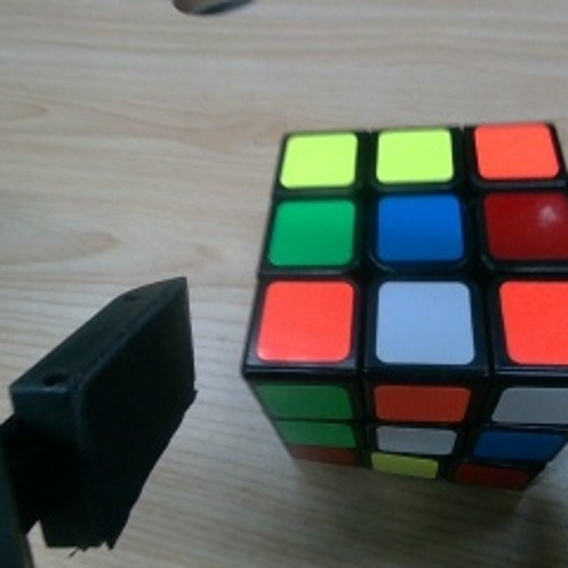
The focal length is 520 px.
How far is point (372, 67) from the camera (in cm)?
21.4
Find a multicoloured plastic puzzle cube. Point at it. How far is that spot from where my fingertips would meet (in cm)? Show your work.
Where the fingertips would meet: at (387, 313), depth ≈ 11.2 cm
Multicoloured plastic puzzle cube: at (424, 304), depth ≈ 7.5 cm
Ahead = object depth − fingertip depth = 7.5 − 11.2 = -3.7 cm
Right of the fingertips ≈ 0.2 cm
Down from the fingertips ≈ -0.4 cm
Straight-line distance = √(ahead² + right² + down²) = √((-3.7)² + 0.2² + (-0.4)²) = 3.7 cm
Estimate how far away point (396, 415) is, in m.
0.089
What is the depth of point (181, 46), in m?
0.238
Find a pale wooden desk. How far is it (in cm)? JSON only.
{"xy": [24, 143], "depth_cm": 20.8}
